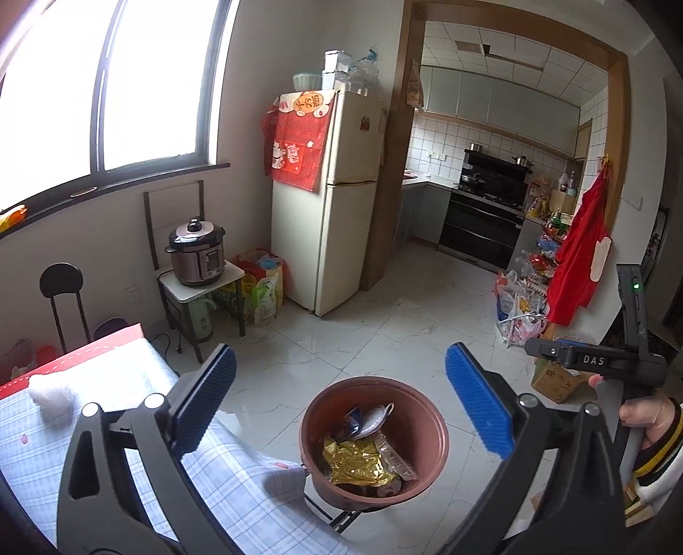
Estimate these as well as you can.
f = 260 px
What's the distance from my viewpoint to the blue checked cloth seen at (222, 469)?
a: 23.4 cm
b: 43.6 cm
a: 23.4 cm
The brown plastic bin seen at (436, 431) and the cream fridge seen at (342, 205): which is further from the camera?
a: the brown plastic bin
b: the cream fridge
b: the cream fridge
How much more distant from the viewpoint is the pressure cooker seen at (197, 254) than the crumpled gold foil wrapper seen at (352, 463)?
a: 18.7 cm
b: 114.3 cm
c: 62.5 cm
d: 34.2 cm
c: 62.5 cm
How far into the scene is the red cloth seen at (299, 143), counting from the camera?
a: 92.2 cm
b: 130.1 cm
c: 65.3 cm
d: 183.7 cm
b: 130.1 cm
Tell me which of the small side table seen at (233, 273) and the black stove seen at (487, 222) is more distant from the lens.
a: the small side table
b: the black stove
b: the black stove
